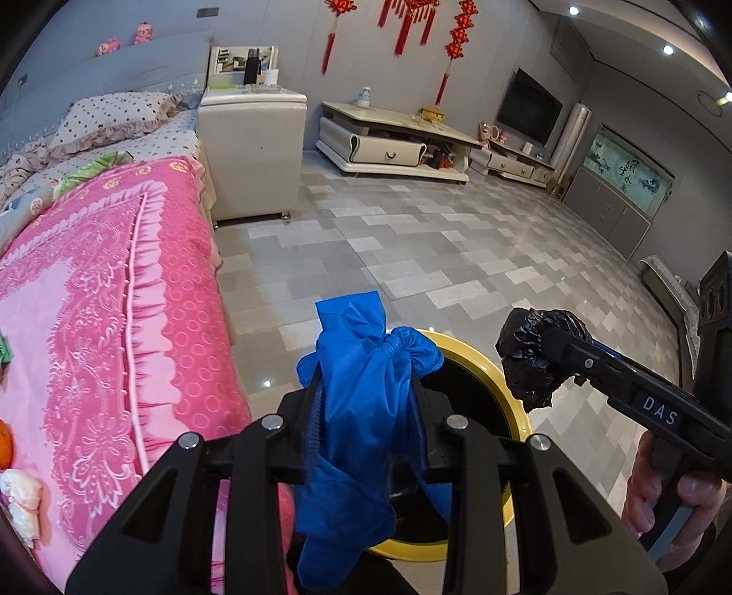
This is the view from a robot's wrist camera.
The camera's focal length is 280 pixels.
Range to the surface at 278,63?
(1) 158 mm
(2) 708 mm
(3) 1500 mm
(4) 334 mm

3

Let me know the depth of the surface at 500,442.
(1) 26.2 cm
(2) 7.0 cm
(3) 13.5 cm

2

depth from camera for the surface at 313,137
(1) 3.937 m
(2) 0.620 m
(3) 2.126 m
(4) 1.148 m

3

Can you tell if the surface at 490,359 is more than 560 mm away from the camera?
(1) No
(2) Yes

2

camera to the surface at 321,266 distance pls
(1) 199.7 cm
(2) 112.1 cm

2

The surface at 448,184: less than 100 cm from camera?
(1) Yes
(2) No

2

